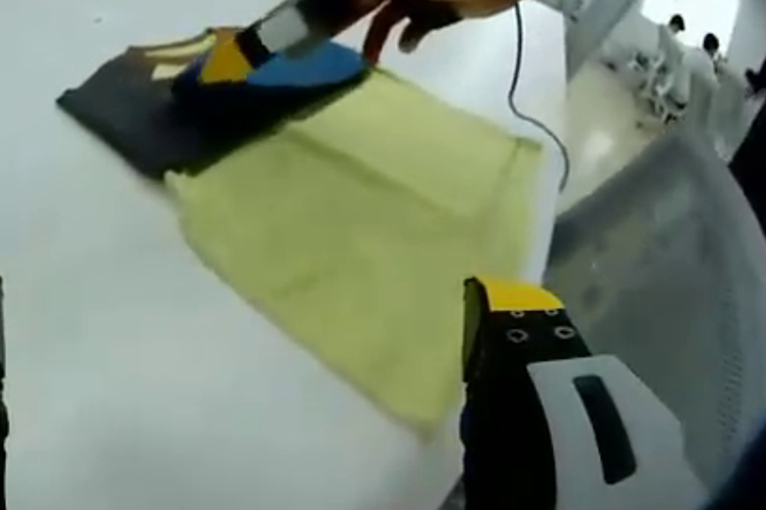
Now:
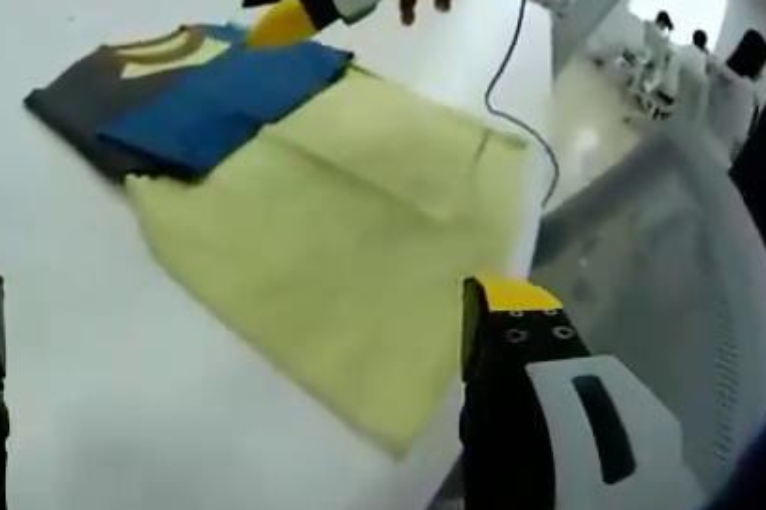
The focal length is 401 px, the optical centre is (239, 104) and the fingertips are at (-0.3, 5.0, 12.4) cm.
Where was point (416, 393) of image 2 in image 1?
[441, 380]
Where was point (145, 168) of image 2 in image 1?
[181, 166]
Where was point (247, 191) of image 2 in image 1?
[278, 188]
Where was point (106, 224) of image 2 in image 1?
[142, 221]
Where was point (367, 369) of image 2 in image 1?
[397, 358]
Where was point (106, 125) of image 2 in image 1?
[139, 124]
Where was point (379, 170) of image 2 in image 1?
[402, 169]
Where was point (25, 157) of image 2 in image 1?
[57, 156]
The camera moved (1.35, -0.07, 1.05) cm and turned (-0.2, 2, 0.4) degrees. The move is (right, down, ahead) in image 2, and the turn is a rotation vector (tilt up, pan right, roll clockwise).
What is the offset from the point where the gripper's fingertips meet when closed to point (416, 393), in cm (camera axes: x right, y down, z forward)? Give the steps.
In image 1: (441, 380)
Lens distortion: significant, but it mostly cancels in the depth
Without the rotation = (441, 380) rotated by (0.2, -2, -0.4) degrees = (425, 372)
Shift in y = 372 − 393 = -21 px
Pixels from centre = 372 − 104 = 268 px
Depth = (focal length × move down − pixels from centre × move ahead) / shift = (401 × (-0.07) − 268 × 1.05) / (-21) = (-28.07 − 281.4) / (-21) = -309.47 / (-21) = 14.7 cm
Right of the camera ≈ 8.9 cm
Down from the camera ≈ 14.5 cm
From the fingertips = (right, down, depth) − fingertips = (8.9, 14.5, 14.7) − (-0.3, 5.0, 12.4) = (9.2, 9.5, 2.3) cm
Would the fingertips close on that exact spot? no
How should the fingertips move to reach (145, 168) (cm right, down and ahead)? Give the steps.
In image 1: (181, 166)
Lens distortion: small
Without the rotation = (181, 166) rotated by (0.2, -2, -0.4) degrees = (167, 165)
Shift in x = 167 − 145 = 22 px
Pixels from centre = 167 − 239 = -72 px
Depth = (focal length × move right − pixels from centre × move ahead) / shift = (401 × 1.35 − (-72) × 1.05) / 22 = (541.35 − (-75.6)) / 22 = 616.95 / 22 = 28.0 cm
Right of the camera ≈ -6.7 cm
Down from the camera ≈ 4.6 cm
From the fingertips = (right, down, depth) − fingertips = (-6.7, 4.6, 28.0) − (-0.3, 5.0, 12.4) = (-6.4, -0.4, 15.6) cm
Would the fingertips close on that exact spot? no
